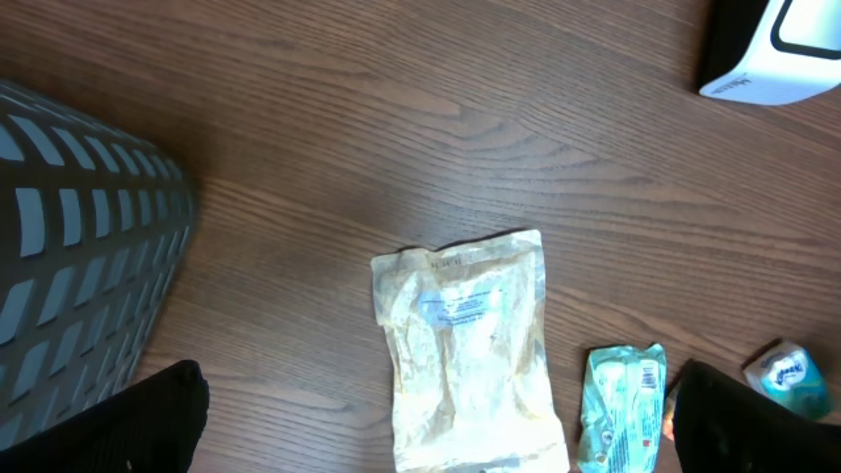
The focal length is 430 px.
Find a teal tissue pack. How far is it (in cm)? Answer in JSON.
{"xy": [626, 369], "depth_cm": 38.5}
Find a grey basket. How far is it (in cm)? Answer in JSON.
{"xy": [97, 196], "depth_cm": 19.1}
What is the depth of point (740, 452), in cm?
7.5
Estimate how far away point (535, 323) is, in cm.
37.3
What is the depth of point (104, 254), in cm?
20.4
